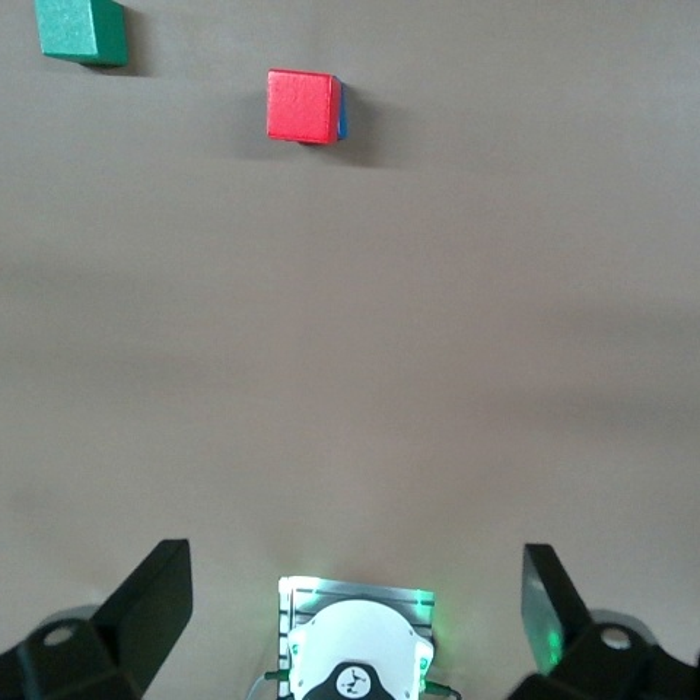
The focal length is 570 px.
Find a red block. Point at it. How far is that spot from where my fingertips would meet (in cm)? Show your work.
Where the fingertips would meet: at (363, 557), depth: about 16.4 cm
Red block: at (302, 105), depth: about 43.7 cm
Ahead = object depth - fingertip depth = 43.7 - 16.4 = 27.3 cm
Right of the fingertips: about -6.5 cm
Down from the fingertips: about -25.2 cm
Total distance = sqrt(ahead^2 + right^2 + down^2) = sqrt(27.3^2 + (-6.5)^2 + (-25.2)^2) = 37.7 cm
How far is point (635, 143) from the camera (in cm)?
51.7
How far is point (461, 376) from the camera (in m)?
0.605
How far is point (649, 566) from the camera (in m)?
0.676
